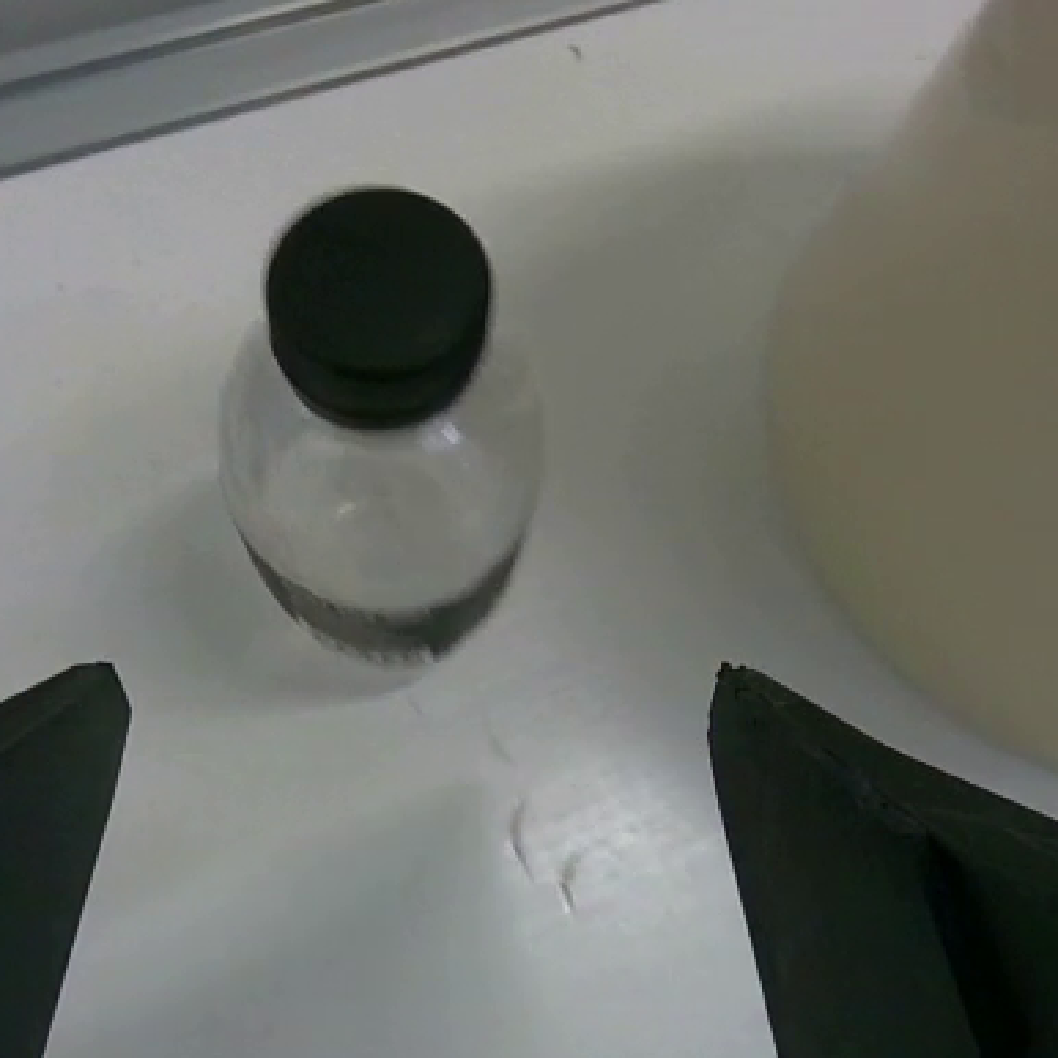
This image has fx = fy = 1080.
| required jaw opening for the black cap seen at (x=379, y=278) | 0.03 m. |
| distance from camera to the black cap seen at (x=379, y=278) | 0.14 m. |
